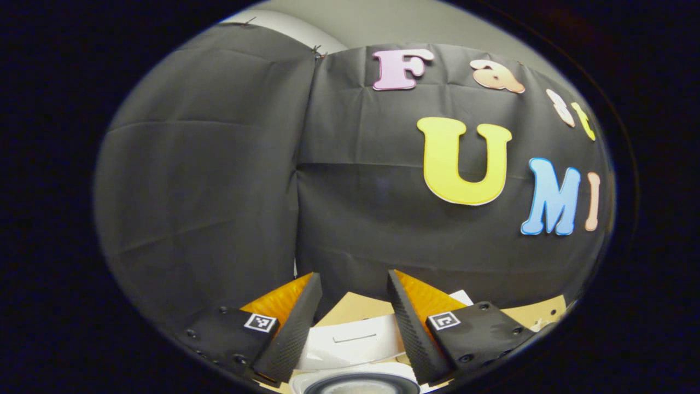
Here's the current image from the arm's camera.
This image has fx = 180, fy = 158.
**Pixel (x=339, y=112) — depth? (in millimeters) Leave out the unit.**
674

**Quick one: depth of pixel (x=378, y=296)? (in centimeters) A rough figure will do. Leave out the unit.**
68

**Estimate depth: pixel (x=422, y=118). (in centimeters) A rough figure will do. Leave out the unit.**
54

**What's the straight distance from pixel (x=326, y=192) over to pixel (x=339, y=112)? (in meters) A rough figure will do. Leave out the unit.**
0.40

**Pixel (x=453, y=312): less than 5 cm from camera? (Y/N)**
N

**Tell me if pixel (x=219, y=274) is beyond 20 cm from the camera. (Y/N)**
Y

